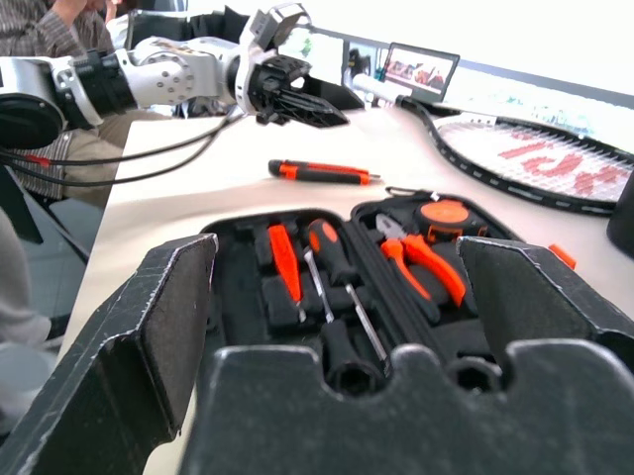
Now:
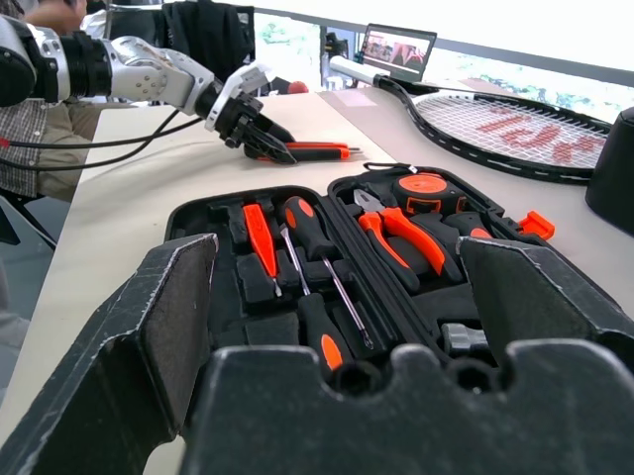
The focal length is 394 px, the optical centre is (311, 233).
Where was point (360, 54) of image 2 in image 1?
[381, 71]
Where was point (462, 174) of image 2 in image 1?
[483, 203]
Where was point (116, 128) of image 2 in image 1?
[145, 141]
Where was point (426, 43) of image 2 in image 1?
[449, 63]
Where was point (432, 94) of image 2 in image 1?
[454, 117]
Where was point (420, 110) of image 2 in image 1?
[441, 133]
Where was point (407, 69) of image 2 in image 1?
[429, 89]
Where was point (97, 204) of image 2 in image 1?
[127, 217]
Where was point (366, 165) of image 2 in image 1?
[388, 189]
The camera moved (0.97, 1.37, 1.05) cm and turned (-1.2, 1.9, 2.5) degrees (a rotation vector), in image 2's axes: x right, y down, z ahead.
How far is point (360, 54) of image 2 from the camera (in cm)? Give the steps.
In image 1: (381, 71)
Lens distortion: small
Corrected for the turn = (381, 71) rotated by (1.2, -1.9, -2.5) degrees = (361, 59)
Disparity in y = 59 - 54 = 5 px, too small to triangulate
Depth by eye ≈ 114.4 cm
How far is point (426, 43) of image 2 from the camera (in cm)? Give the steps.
In image 1: (449, 63)
Lens distortion: small
Corrected for the turn = (449, 63) rotated by (1.2, -1.9, -2.5) degrees = (428, 49)
Disparity in y = 49 - 43 = 6 px, too small to triangulate
Depth by eye ≈ 92.5 cm
